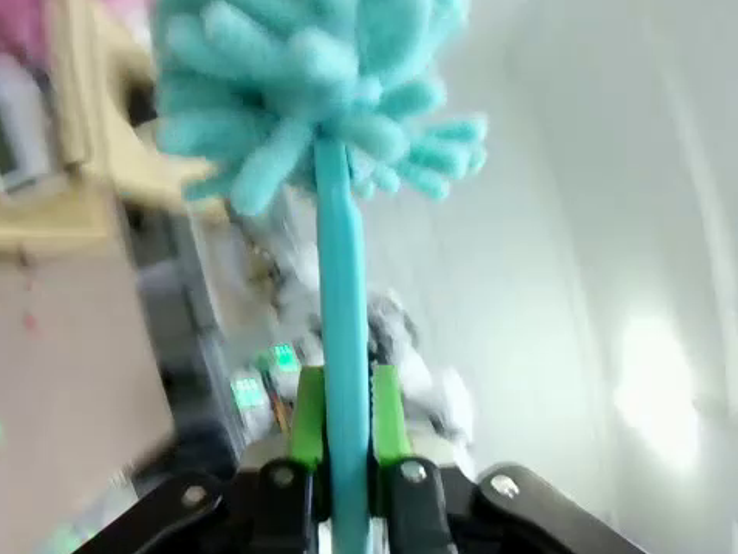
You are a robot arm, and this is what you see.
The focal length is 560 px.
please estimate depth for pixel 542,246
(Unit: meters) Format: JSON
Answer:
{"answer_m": 4.31}
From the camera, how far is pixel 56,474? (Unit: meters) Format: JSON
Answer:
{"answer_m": 0.71}
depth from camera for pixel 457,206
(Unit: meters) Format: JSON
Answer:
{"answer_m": 4.40}
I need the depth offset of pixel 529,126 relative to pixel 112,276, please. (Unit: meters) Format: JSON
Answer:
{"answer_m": 3.26}
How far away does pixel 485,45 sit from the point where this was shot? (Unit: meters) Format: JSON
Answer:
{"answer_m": 4.33}
